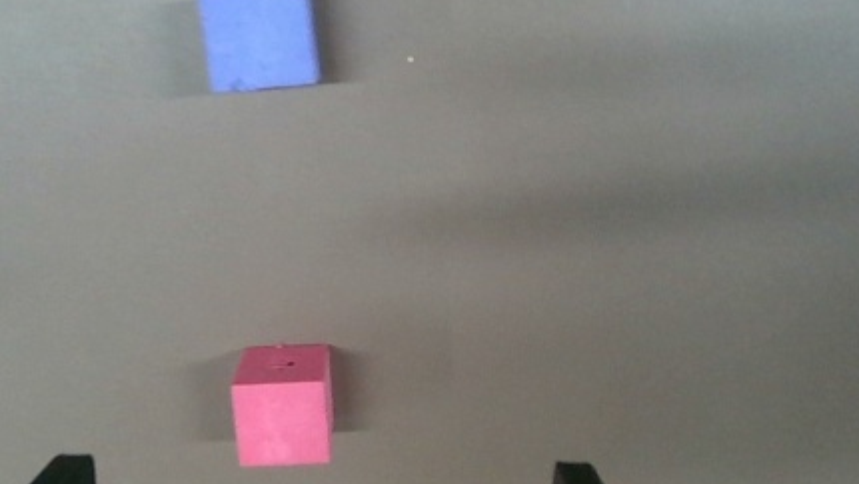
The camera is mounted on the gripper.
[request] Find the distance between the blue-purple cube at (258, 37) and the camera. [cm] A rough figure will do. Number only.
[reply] 45
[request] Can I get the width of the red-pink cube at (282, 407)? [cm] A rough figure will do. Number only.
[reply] 7
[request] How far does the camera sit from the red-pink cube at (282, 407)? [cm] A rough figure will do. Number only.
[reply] 50
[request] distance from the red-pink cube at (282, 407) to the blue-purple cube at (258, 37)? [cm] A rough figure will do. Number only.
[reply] 23
